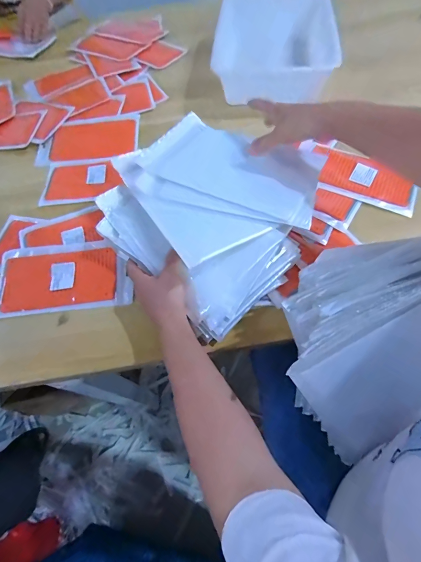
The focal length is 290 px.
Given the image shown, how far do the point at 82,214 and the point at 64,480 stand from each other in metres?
0.898

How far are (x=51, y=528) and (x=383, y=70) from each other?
1630 mm

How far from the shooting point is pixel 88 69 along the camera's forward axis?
0.807 m

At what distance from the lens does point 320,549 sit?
0.221 meters

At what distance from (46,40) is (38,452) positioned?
131.4 cm

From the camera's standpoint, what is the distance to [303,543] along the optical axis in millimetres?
224

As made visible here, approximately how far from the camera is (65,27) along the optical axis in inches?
35.42

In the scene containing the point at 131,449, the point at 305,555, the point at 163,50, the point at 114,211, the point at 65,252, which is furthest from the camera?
the point at 131,449

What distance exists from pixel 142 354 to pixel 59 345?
130 mm

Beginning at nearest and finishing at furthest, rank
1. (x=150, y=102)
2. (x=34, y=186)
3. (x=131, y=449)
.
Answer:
(x=34, y=186), (x=150, y=102), (x=131, y=449)

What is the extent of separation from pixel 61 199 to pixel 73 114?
250 millimetres

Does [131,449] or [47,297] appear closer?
[47,297]

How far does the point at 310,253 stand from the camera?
1.610ft

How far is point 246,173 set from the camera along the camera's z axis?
463 mm

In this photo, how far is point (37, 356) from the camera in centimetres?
43.9

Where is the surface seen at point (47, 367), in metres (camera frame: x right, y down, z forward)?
(-0.242, 0.128, 0.436)

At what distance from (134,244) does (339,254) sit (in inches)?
11.73

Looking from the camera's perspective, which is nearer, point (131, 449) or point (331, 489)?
point (331, 489)

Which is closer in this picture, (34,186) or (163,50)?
(34,186)

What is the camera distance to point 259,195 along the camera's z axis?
0.426 metres

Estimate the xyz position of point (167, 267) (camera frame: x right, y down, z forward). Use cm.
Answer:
(-6.3, -2.0, 43.3)

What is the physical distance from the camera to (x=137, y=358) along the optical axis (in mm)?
444

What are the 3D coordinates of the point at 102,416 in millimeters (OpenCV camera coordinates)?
(-376, 473, 1026)
